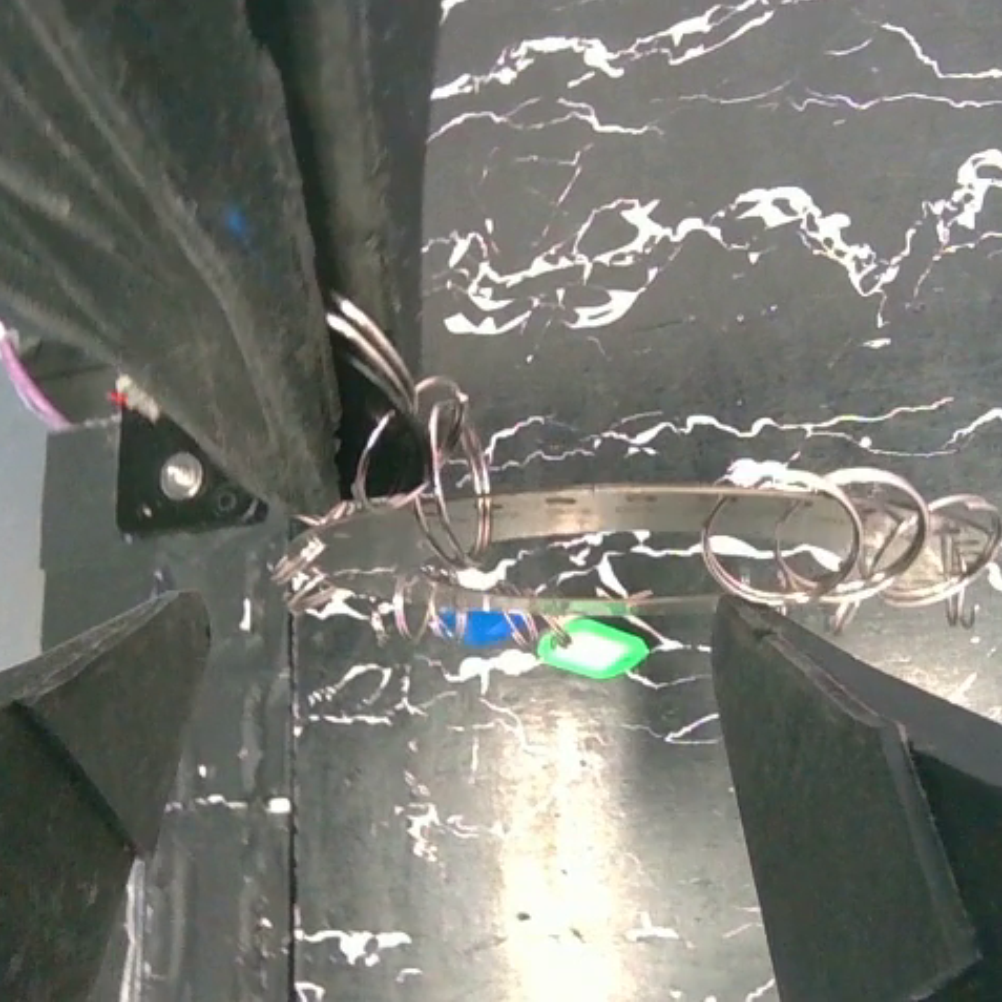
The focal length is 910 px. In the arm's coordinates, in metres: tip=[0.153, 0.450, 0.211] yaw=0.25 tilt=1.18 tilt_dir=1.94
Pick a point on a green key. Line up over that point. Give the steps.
Green key: pixel (591, 648)
Going straight down, the gripper lands at: (623, 703)
Offset right in the image ≈ -0.010 m
Offset up in the image ≈ 0.019 m
Image right, in the arm's axes = (cos(yaw), sin(yaw)) = (cos(0.25), sin(0.25)) = (0.969, 0.247)
Image up, in the arm's axes = (-sin(yaw), cos(yaw)) = (-0.247, 0.969)
Move = offset right × image right + offset up × image up = -0.010 × (0.969, 0.247) + 0.019 × (-0.247, 0.969) = (-0.014, 0.016) m
New position = tip + move = (0.153, 0.450) + (-0.014, 0.016) = (0.139, 0.466) m
Length of the move = √((-0.014)² + 0.016²) = 0.021 m
Lined up before the move (within 0.02 m)? 0.021 ≥ 0.02, so no
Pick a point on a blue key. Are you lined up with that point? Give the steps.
Blue key: pixel (473, 620)
Going straight down, the gripper lands at: (623, 703)
Offset right in the image ≈ -0.054 m
Offset up in the image ≈ 0.031 m
Image right, in the arm's axes = (cos(yaw), sin(yaw)) = (cos(0.25), sin(0.25)) = (0.969, 0.247)
Image up, in the arm's axes = (-sin(yaw), cos(yaw)) = (-0.247, 0.969)
Move = offset right × image right + offset up × image up = -0.054 × (0.969, 0.247) + 0.031 × (-0.247, 0.969) = (-0.060, 0.017) m
New position = tip + move = (0.153, 0.450) + (-0.060, 0.017) = (0.093, 0.467) m
Length of the move = √((-0.060)² + 0.017²) = 0.062 m
Lined up (within 0.02 m)? 0.062 ≥ 0.02, so no
